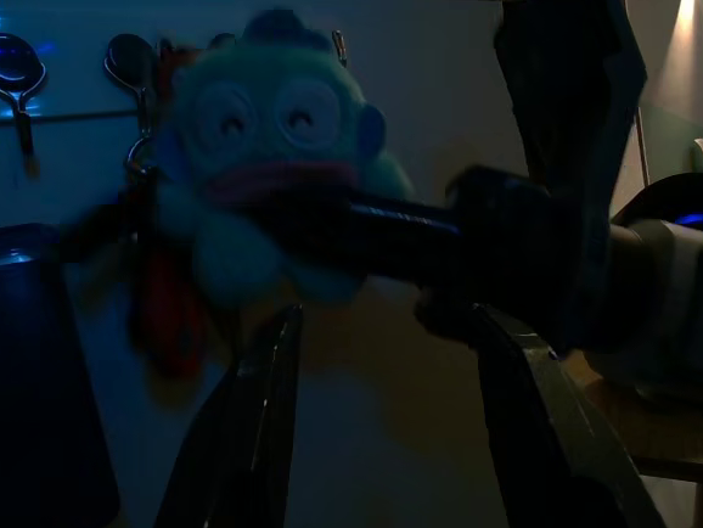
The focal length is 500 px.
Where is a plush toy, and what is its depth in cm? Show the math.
Pixel: (269, 116)
Edge pixels: (184, 241), (373, 107)
Apparent size = √((373 − 184)² + (241 − 107)²) = 232 px
Physical size ≈ 7.3 cm
Depth = focal length × physical size / apparent size = 500 × 7.3 / 232 = 15.7 cm
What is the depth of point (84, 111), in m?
0.18
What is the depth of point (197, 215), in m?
0.15
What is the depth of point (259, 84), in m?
0.15
